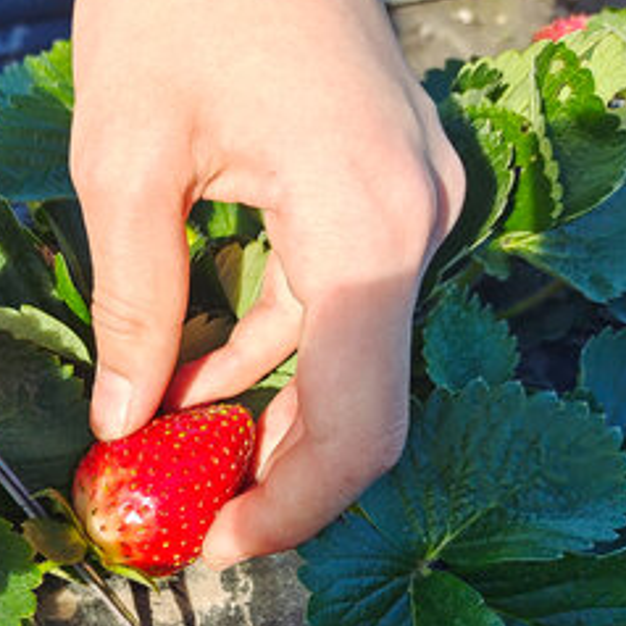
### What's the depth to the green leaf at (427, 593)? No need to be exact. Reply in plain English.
In camera coordinates, the green leaf at (427, 593) has a depth of 36 cm.

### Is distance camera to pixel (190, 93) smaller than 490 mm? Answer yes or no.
Yes

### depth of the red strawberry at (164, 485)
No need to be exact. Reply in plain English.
The camera sees the red strawberry at (164, 485) at a depth of 35 cm.

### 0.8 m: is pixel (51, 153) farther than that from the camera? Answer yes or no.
No

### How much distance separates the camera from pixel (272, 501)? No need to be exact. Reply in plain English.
Measured from the camera, pixel (272, 501) is 34 cm away.

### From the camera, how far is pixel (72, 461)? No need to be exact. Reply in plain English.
The camera is separated from pixel (72, 461) by 37 cm.

